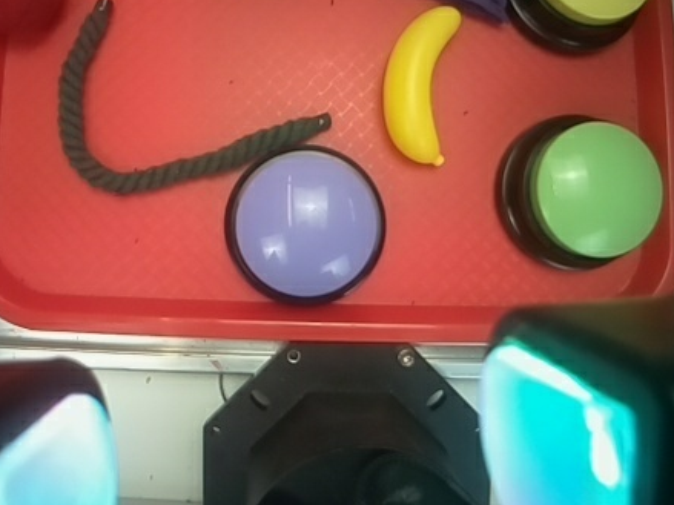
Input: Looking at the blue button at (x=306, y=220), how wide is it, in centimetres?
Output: 8.0
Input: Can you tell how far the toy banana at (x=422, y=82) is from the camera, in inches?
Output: 10.5
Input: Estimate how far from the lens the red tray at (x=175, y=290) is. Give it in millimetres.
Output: 282
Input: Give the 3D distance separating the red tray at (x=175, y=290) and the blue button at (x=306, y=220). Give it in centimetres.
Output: 8.8
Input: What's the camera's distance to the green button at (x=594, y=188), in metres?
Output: 0.253
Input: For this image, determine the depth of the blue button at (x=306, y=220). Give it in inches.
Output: 10.0
